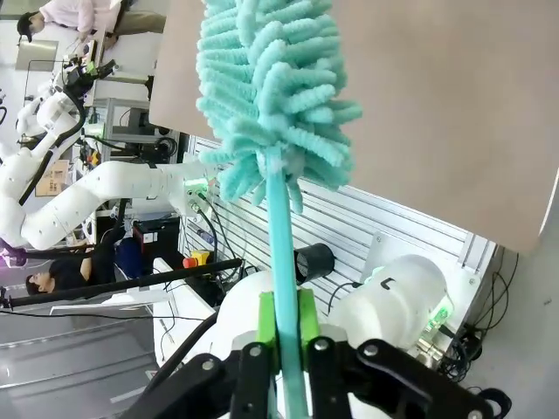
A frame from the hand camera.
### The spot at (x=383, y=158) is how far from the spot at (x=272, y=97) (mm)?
382 millimeters

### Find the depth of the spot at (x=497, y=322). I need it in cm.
111.9 centimeters

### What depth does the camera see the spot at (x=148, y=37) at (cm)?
321.9 centimeters

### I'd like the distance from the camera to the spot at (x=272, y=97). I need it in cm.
12.4 centimeters

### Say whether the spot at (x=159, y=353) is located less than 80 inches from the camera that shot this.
Yes

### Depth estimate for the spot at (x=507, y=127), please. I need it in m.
0.325 meters

